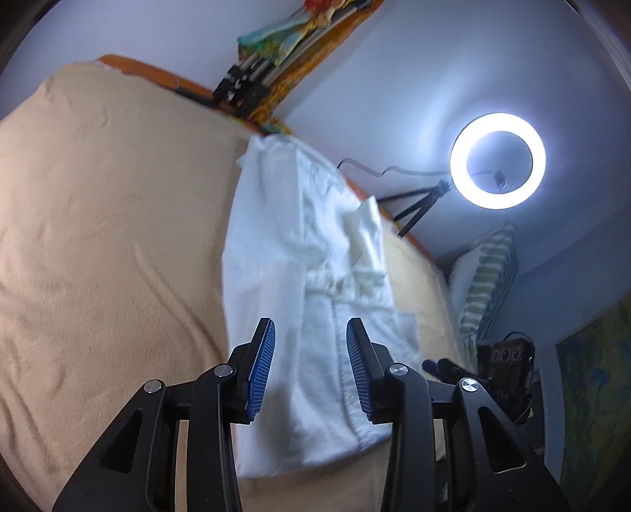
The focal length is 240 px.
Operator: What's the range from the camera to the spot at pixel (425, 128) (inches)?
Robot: 17 in.
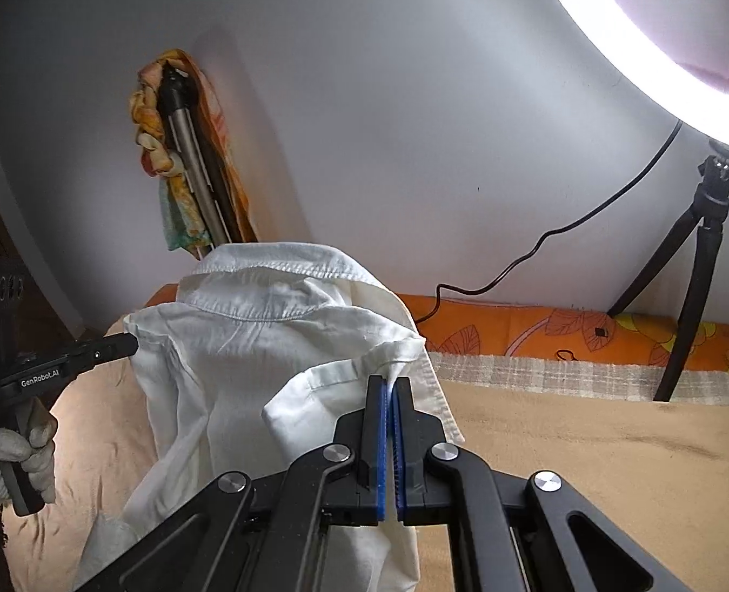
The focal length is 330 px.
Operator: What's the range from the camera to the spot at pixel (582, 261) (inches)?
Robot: 10 in.
